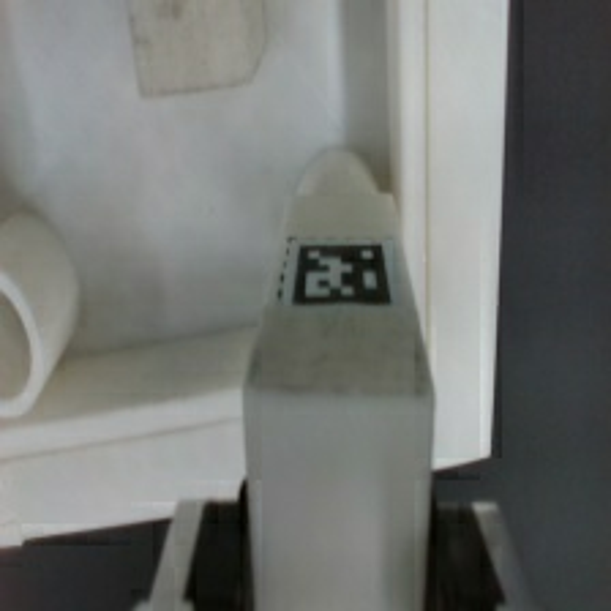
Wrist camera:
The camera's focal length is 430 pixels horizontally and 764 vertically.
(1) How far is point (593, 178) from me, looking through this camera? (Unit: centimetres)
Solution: I'd estimate 15.5 centimetres.
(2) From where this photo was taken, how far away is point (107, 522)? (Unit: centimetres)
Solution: 16.2 centimetres or so.
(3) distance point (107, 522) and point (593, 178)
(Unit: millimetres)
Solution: Approximately 191 millimetres.
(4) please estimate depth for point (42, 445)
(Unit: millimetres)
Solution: 155 millimetres, roughly.
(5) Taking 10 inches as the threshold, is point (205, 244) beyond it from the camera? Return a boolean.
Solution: False
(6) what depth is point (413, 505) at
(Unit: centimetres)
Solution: Approximately 7.0 centimetres.
